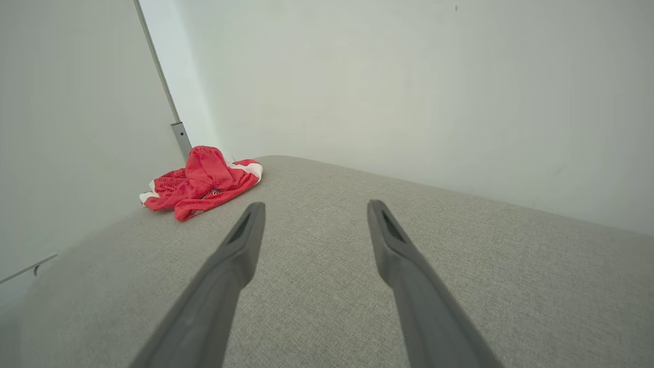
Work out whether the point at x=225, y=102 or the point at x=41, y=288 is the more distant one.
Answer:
point at x=225, y=102
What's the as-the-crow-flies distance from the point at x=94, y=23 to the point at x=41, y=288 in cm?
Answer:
87.3
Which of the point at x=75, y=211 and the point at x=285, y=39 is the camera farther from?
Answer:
point at x=75, y=211
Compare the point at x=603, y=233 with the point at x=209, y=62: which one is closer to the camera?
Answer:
point at x=603, y=233
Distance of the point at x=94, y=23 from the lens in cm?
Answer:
79.0
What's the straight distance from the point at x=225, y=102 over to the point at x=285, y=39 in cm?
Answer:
40.1
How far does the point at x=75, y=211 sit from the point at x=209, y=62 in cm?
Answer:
67.8
